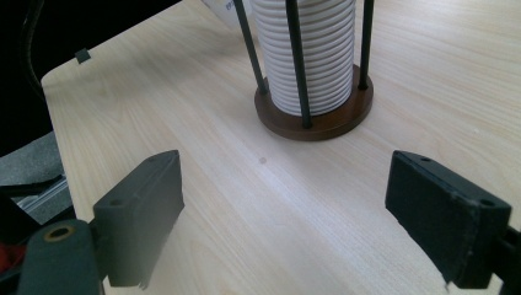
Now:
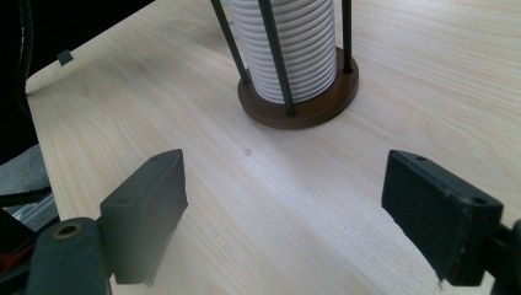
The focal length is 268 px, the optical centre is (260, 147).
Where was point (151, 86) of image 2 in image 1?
[168, 90]
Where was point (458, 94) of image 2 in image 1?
[470, 116]
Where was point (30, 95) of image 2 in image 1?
[46, 89]
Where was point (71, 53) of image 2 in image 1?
[89, 52]
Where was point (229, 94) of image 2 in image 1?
[245, 102]
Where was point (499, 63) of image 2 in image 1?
[510, 89]
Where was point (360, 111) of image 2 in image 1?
[374, 127]
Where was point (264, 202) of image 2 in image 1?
[278, 210]
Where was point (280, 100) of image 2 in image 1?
[297, 112]
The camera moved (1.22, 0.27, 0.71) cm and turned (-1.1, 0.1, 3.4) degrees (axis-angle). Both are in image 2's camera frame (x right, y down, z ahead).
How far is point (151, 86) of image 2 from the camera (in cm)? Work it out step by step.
Same point in image 1: (168, 90)
Lens distortion: small
Without the rotation = (168, 90) rotated by (1.1, -0.1, -3.4) degrees = (164, 90)
Parallax in x = 164 - 151 = 13 px
Pixels from centre = 164 - 260 = -96 px
Depth = (focal length * move right - pixels from centre * move ahead) / parallax = (268 * 1.22 - (-96) * 0.71) / 13 = (326.96 - (-68.16)) / 13 = 395.12 / 13 = 30.4 cm
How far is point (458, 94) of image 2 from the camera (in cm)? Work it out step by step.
Same point in image 1: (470, 116)
Lens distortion: small
Without the rotation = (470, 116) rotated by (1.1, -0.1, -3.4) degrees = (467, 98)
Parallax in x = 467 - 458 = 9 px, too small to triangulate
Depth by eye: about 19.6 cm
